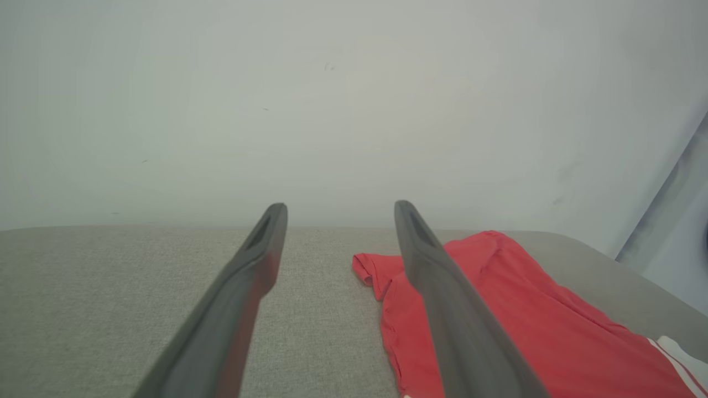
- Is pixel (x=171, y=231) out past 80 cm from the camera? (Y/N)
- N
